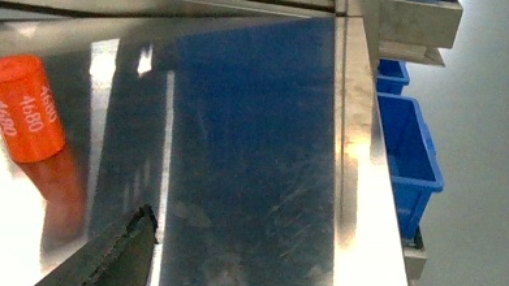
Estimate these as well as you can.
### Give me the side offset to the capacitor, measured from the fingertips. Roughly is fine.
My estimate is 249 millimetres to the left.

### Quick check: fingertips to the capacitor, along the approach axis, how far? Roughly is fine.
Around 282 millimetres to go.

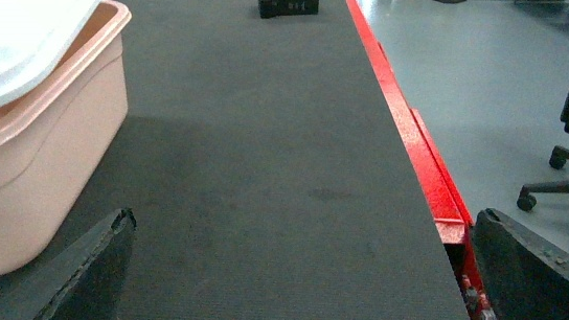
### Give me the side offset to the box at column 14, row 170, measured from the fingertips. Roughly is fine.
My estimate is 184 millimetres to the left.

### Quick check: fingertips to the box at column 14, row 170, along the approach axis, how far? Roughly is fine.
Around 156 millimetres to go.

